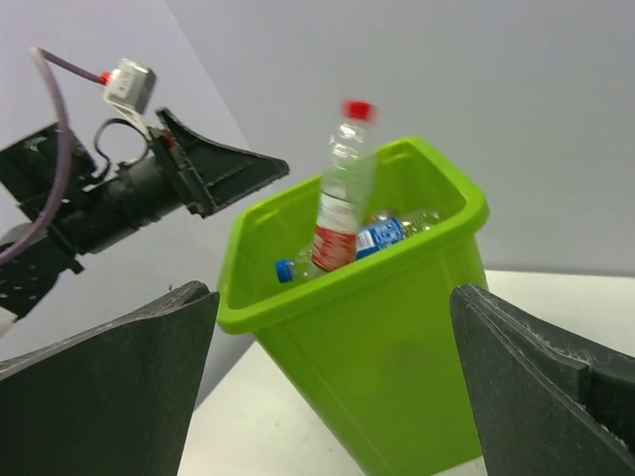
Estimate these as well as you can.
[request] Is the separation between the bin located at [350, 327] and the tool tip below 100mm? Return a boolean.
[reply] false
[request] Is the separation between the bottle located at [382, 233] and the tool tip below 800mm? Return a boolean.
[reply] true
